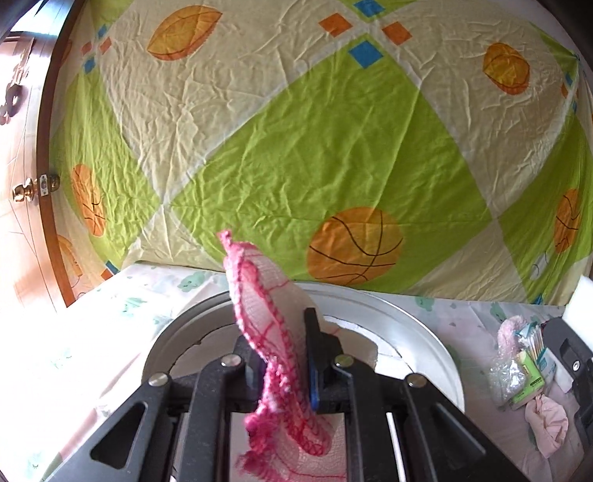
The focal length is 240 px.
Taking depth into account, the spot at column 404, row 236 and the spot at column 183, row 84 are 42 centimeters apart.
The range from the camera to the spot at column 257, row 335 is 8 centimeters.
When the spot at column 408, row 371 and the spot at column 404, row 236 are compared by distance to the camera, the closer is the spot at column 408, row 371.
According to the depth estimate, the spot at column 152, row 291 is 35 centimeters from the camera.
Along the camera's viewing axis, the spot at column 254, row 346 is 8 centimeters out.
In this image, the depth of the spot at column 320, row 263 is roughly 37 centimeters.
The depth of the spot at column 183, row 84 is 28 centimeters.
